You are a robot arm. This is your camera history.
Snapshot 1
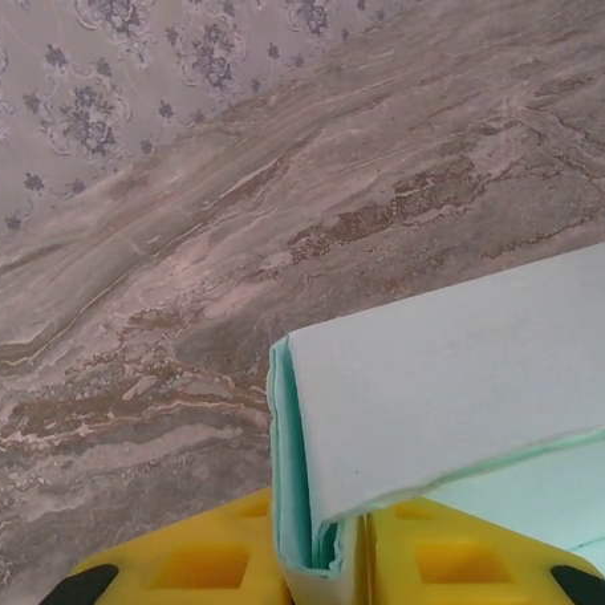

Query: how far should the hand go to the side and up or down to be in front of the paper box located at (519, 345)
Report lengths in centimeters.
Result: 2.6 to the right and 3.7 up
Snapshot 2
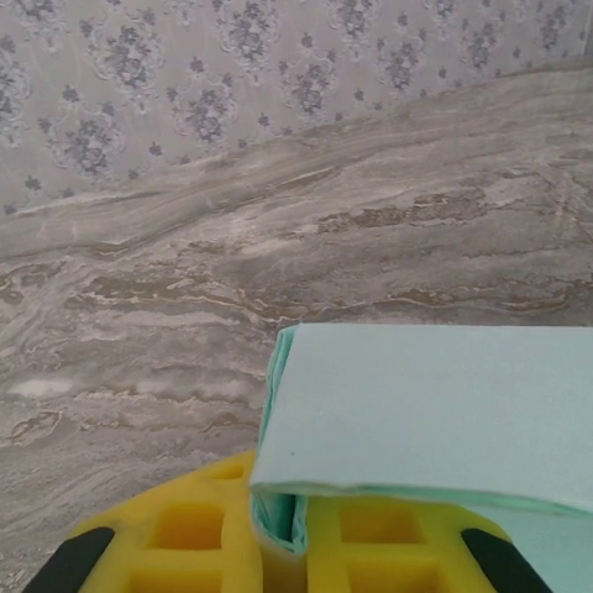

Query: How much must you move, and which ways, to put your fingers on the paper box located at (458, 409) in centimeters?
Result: 2.1 to the right, 3.3 up and 2.0 back
